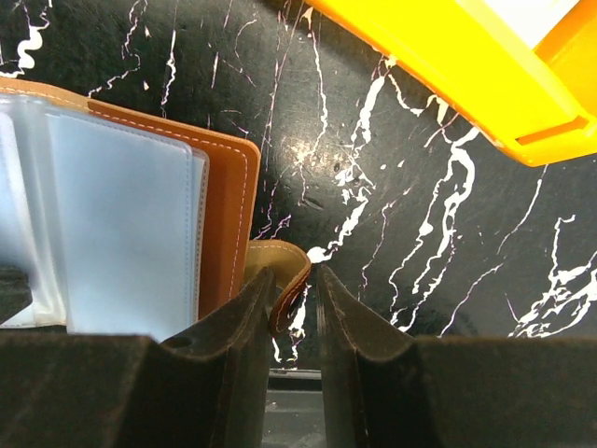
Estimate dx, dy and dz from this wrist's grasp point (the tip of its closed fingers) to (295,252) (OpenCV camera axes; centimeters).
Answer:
(0.0, -1.0, 0.2)

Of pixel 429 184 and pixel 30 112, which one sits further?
pixel 429 184

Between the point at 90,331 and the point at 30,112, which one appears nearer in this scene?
the point at 30,112

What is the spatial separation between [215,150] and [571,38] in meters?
0.135

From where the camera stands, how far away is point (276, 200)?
15.9cm

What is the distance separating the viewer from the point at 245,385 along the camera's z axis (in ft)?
0.245

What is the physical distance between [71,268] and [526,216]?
215mm

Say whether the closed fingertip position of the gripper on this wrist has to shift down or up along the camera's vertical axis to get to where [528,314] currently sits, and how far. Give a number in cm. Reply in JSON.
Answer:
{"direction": "down", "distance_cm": 3.5}

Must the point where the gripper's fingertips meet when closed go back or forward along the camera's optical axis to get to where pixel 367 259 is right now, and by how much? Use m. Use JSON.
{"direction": "forward", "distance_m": 0.035}

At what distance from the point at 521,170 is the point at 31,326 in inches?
9.19

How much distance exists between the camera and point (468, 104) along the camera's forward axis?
0.393 ft

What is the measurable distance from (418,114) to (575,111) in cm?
5.5

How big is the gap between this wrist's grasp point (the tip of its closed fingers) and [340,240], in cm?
3.6

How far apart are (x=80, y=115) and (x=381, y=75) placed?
0.108 metres

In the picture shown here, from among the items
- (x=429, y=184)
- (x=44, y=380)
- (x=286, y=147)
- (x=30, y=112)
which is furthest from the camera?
(x=429, y=184)

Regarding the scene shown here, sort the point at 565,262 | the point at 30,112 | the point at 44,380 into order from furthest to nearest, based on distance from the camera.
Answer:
the point at 565,262, the point at 30,112, the point at 44,380

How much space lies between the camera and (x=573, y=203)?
7.64 inches

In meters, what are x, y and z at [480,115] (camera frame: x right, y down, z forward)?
(0.062, -0.038, 0.123)

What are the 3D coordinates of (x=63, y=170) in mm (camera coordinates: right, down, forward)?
(-79, -19, 121)

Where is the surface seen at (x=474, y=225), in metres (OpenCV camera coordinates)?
(0.090, -0.001, 0.187)

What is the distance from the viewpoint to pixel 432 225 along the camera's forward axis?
0.597 ft

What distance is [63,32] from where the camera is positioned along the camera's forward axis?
11.6 cm

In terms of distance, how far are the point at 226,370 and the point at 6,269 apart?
0.414ft

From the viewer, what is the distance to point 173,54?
0.125 metres

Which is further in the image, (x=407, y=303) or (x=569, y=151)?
(x=407, y=303)

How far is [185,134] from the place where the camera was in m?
0.113

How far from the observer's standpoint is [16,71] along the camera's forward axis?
0.389 ft
